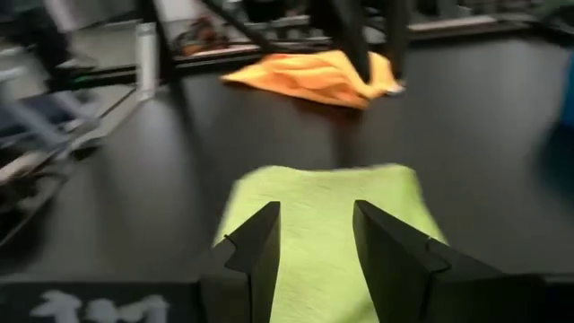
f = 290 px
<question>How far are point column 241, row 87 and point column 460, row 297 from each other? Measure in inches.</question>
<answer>18.9 in</answer>
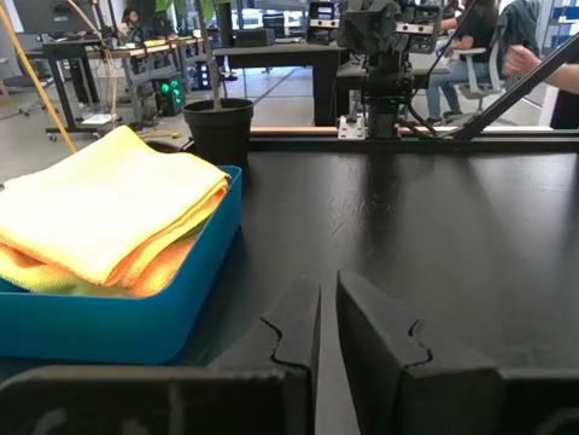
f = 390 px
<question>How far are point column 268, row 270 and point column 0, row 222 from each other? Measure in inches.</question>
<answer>9.2 in</answer>
